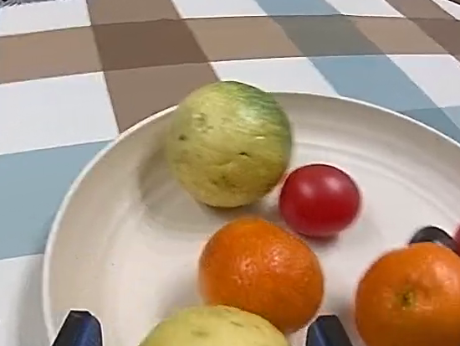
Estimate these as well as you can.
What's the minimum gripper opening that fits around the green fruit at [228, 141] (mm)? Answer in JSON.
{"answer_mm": 46}
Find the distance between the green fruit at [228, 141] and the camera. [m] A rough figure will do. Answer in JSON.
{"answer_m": 0.18}
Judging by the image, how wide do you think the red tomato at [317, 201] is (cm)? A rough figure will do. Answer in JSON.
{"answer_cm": 3}
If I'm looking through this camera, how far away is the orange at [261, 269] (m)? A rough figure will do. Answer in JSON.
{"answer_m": 0.15}
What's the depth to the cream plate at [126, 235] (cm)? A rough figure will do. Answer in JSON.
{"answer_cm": 19}
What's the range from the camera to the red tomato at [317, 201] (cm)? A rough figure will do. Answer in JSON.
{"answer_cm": 19}
